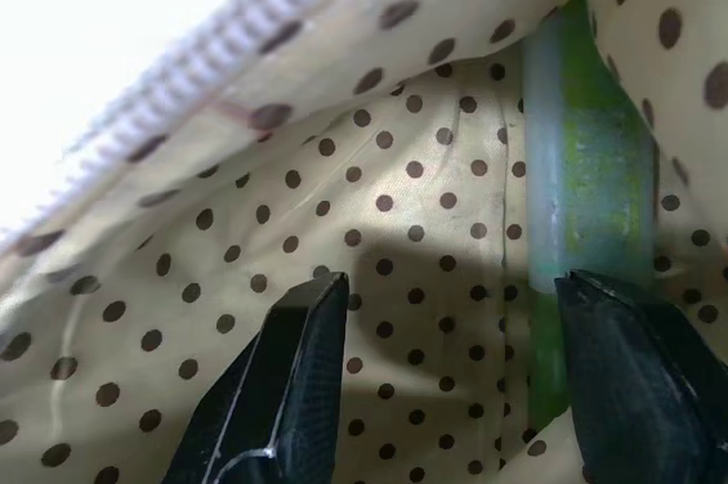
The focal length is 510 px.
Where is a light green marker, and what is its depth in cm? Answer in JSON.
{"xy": [585, 166], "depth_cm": 10.7}
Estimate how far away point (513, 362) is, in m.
0.12
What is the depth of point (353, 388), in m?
0.11
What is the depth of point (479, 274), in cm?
11.9
